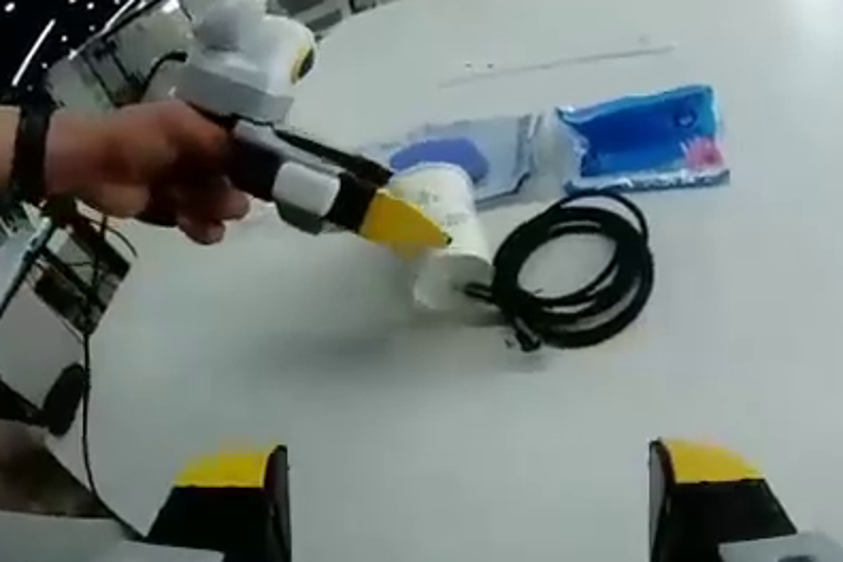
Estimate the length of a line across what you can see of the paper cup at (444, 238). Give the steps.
True span ≈ 9.9 cm
Opposite edges: (429, 165), (459, 311)
Span in pixels = √((459 − 429)² + (311 − 165)²) = 149 px
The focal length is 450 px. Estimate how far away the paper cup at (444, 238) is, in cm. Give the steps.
Distance = focal length × true span / span in pixels = 450 × 9.9 / 149 = 29.9 cm
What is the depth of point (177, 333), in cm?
38.0
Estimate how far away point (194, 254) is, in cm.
47.0
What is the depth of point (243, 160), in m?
0.194
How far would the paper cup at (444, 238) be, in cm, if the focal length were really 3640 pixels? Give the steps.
Distance = focal length × true span / span in pixels = 3640 × 9.9 / 149 = 241.9 cm
